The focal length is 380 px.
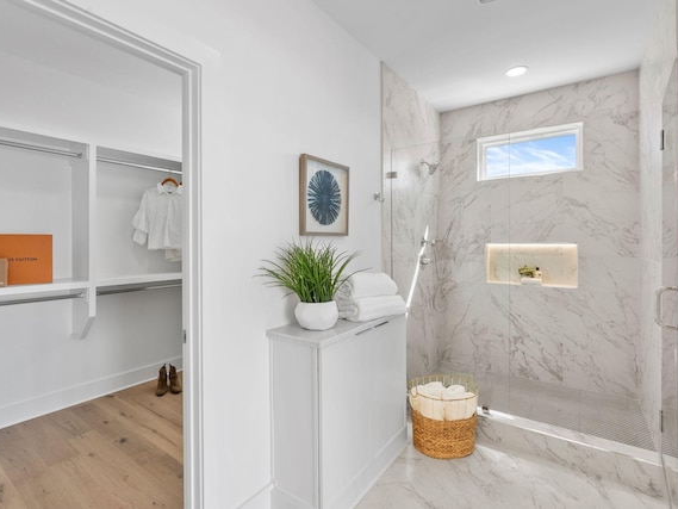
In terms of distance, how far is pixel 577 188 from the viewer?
2529 millimetres

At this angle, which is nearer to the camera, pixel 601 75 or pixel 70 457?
pixel 70 457

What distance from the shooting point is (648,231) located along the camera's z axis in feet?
7.44

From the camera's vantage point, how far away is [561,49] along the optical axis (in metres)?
2.58

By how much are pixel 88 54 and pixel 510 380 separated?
3488mm

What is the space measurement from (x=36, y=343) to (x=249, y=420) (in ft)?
6.34

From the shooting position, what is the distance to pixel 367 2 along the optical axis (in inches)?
82.5

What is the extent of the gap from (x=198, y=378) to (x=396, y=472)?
1.22 m

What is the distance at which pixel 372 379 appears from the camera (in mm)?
1973

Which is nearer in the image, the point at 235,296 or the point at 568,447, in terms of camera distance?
the point at 235,296

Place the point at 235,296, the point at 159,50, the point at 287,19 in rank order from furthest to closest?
the point at 287,19, the point at 235,296, the point at 159,50

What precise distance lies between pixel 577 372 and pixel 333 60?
102 inches

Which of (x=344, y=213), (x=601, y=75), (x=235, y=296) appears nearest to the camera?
(x=235, y=296)

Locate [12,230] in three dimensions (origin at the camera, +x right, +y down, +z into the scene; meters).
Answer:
(-2.13, -0.16, 2.46)

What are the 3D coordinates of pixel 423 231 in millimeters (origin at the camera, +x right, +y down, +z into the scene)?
(602, -161, 2767)

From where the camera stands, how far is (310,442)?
5.40 feet

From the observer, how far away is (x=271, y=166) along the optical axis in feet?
5.87

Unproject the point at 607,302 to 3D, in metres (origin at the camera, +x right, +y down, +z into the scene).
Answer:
(1.71, 0.31, 2.51)

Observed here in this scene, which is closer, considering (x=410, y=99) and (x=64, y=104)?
(x=64, y=104)

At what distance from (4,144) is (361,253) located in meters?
2.31

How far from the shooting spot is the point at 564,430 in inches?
85.4

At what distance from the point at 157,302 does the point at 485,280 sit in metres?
2.71

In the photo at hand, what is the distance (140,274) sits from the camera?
3.14 metres
